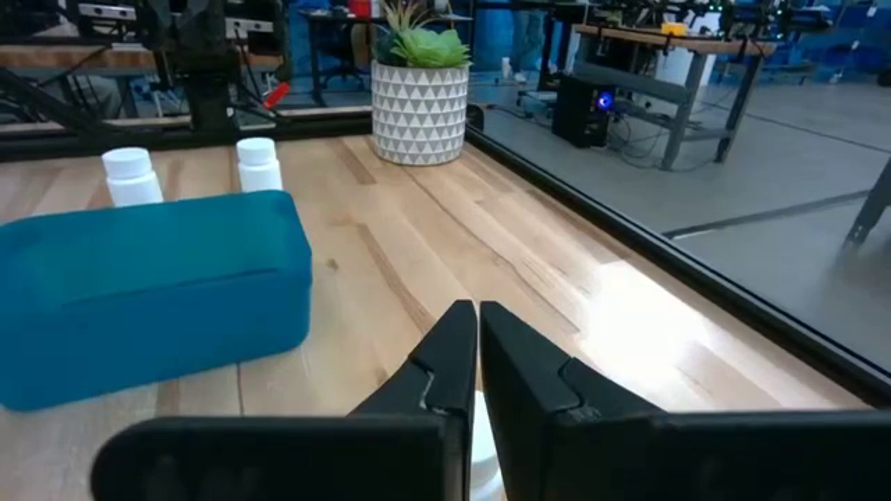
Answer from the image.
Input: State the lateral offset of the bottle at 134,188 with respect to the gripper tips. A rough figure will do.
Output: 0.30 meters to the left or so.
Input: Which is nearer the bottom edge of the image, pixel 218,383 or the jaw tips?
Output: Pixel 218,383 is nearer the bottom of the image than the jaw tips.
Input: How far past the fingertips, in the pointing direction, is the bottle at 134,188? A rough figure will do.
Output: Around 0.31 meters to go.
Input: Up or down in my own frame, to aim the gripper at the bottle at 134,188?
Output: Shift down.
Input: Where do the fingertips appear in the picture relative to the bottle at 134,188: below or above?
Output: In the picture, the fingertips are below the bottle at 134,188.
